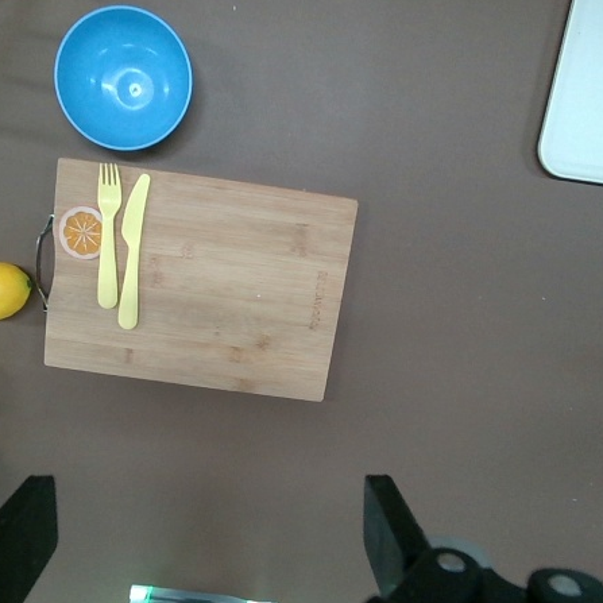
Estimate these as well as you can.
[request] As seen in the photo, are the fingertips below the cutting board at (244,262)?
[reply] Yes.
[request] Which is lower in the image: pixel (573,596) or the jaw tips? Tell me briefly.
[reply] In the image, pixel (573,596) appears lower than the jaw tips.
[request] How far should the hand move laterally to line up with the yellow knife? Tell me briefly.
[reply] Probably 111 millimeters left.
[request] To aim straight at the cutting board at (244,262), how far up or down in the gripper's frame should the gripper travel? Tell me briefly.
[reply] Around 55 millimeters up, I think.
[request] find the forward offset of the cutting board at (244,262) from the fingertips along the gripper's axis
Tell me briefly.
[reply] 429 millimeters from the fingertips.
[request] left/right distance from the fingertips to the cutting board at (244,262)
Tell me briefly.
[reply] Roughly 10 millimeters right for the cutting board at (244,262).
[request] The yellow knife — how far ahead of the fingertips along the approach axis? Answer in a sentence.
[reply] That'd be 418 millimeters.
